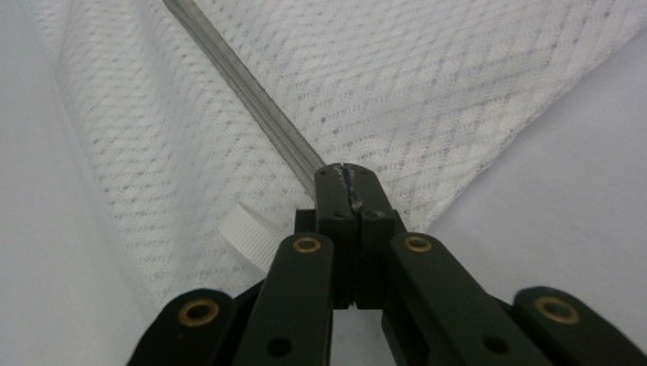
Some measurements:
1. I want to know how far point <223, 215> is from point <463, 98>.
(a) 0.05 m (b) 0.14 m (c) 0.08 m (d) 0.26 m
c
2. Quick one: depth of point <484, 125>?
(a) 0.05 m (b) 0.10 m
b
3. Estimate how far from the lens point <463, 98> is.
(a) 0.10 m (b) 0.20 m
a
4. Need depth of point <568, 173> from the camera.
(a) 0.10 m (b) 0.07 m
a
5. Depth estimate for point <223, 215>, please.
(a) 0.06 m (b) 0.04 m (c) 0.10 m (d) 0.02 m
c
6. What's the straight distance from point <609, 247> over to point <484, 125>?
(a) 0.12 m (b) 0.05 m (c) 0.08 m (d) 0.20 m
b
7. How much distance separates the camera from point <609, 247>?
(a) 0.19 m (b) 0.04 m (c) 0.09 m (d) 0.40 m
c
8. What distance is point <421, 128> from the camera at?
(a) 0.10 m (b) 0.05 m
a
